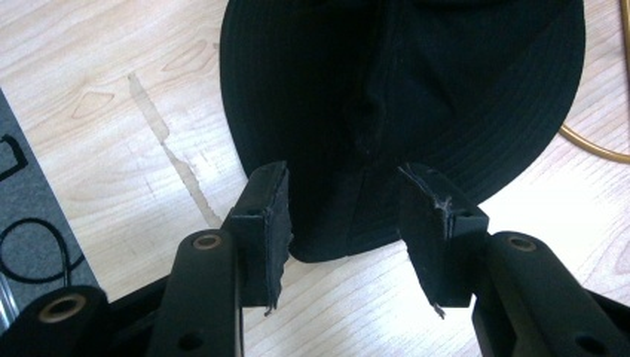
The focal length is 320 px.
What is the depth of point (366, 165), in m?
0.148
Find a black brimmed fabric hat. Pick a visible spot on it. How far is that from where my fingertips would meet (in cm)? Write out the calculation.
Where the fingertips would meet: at (342, 200), depth ≈ 11.4 cm
Black brimmed fabric hat: at (486, 67), depth ≈ 15.7 cm
Ahead = object depth - fingertip depth = 15.7 - 11.4 = 4.3 cm
Right of the fingertips ≈ 7.4 cm
Down from the fingertips ≈ -6.2 cm
Distance = √(ahead² + right² + down²) = √(4.3² + 7.4² + (-6.2)²) = 10.6 cm
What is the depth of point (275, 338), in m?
0.197
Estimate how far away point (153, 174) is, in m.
0.215
